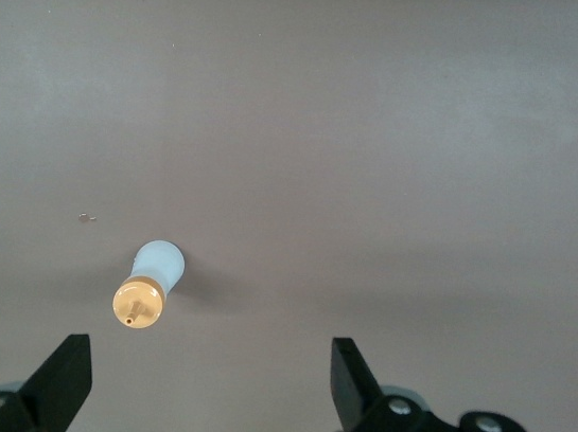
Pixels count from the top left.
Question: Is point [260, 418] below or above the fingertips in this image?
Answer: In the image, point [260, 418] is below the fingertips.

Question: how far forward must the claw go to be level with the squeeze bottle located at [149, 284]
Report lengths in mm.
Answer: About 269 mm, forward only.

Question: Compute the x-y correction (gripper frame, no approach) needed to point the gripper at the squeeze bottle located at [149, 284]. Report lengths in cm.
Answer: You'd move 8.5 cm to the left and 6.5 cm down.

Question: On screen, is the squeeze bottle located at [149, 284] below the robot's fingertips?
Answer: No.

